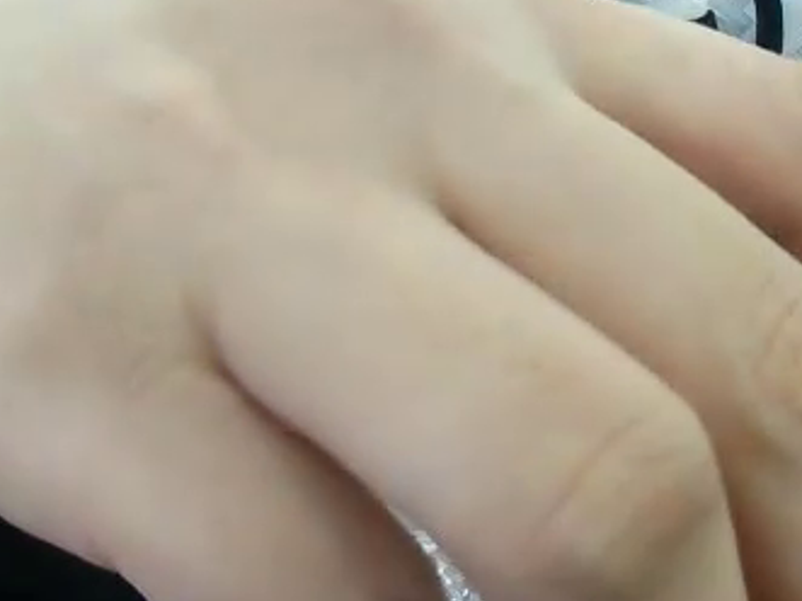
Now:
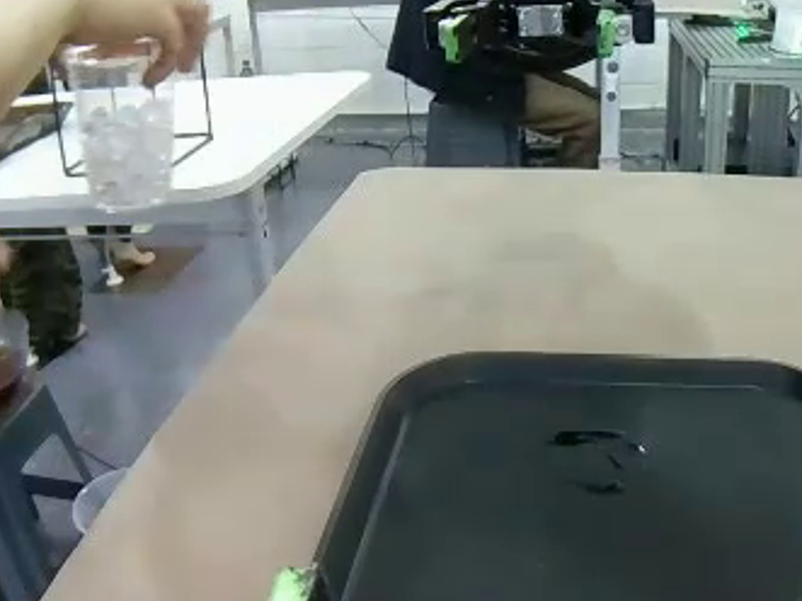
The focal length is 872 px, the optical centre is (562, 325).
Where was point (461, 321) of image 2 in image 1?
hidden
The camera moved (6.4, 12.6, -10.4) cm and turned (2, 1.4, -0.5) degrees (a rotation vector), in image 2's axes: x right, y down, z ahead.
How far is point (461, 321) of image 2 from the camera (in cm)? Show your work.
Same point in image 1: hidden, so can't triangulate
Depth ≈ 59.1 cm
